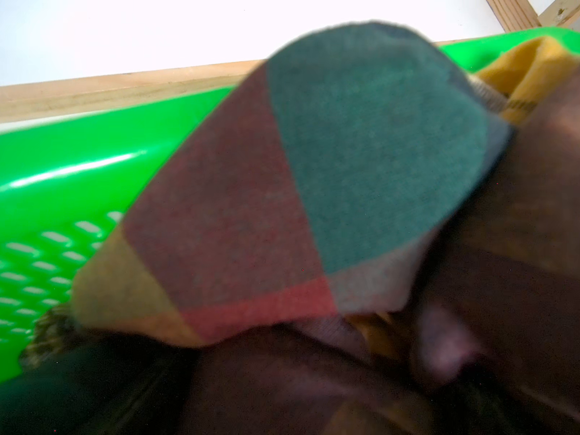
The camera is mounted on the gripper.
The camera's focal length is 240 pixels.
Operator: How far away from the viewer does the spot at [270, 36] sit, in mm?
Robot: Around 192 millimetres.
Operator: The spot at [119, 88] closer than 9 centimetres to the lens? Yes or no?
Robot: No.
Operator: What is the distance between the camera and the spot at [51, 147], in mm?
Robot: Around 77 millimetres.
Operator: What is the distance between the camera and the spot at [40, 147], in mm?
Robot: Around 77 millimetres.
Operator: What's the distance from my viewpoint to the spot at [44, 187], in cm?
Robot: Around 7.9 centimetres.
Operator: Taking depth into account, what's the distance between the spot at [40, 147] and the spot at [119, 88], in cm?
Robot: Around 10.0 centimetres.
